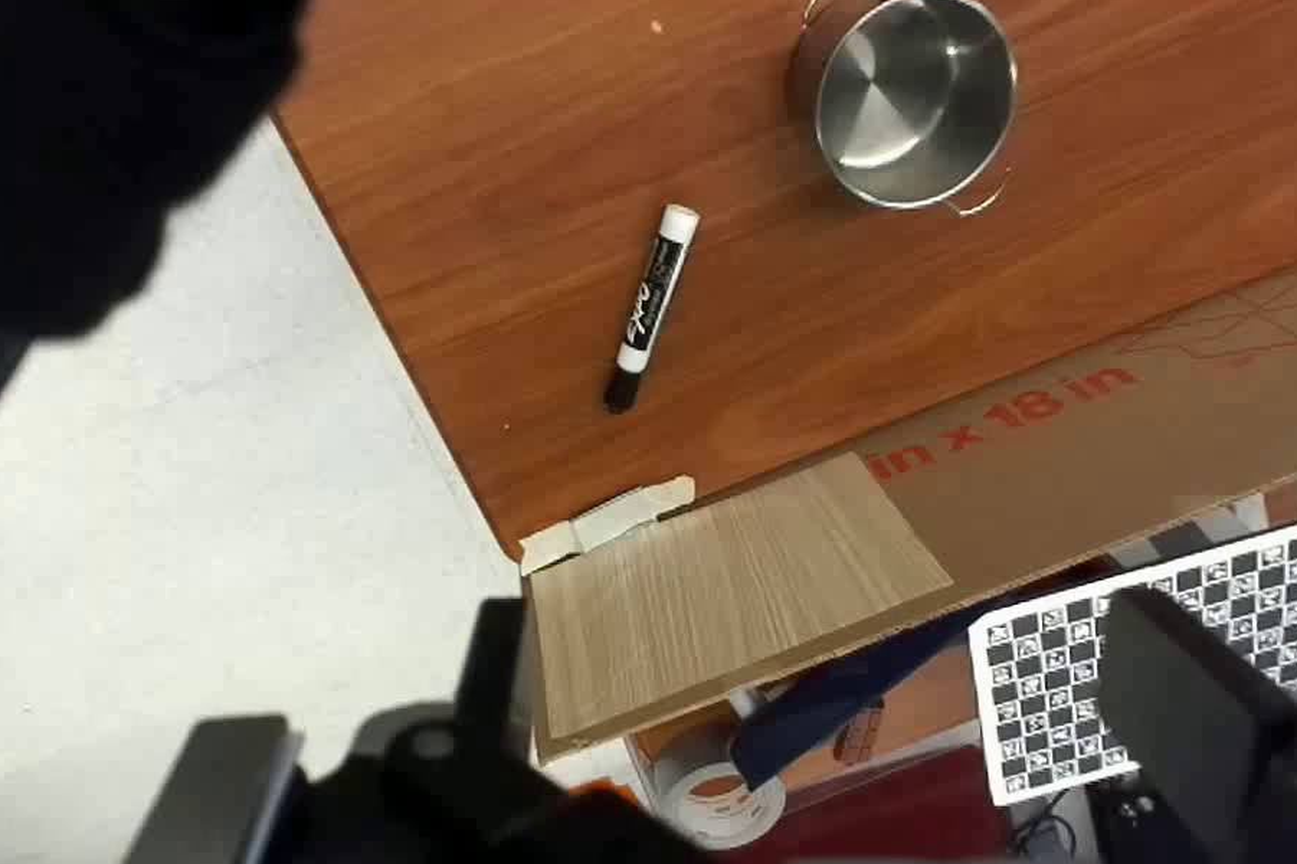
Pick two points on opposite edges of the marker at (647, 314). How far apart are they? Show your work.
Physical size ≈ 12.3 cm
Edges: (614, 412), (684, 207)
Size in the image = √((684 − 614)² + (412 − 207)²) = 217 px
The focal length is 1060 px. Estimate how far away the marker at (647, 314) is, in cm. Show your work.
Depth = focal length × physical size ÷ size in the image = 1060 × 12.3 ÷ 217 = 60.1 cm
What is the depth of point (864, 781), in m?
0.839
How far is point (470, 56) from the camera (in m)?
0.515
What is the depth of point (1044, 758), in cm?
74.2
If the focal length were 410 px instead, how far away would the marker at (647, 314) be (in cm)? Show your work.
Depth = focal length × physical size ÷ size in the image = 410 × 12.3 ÷ 217 = 23.2 cm
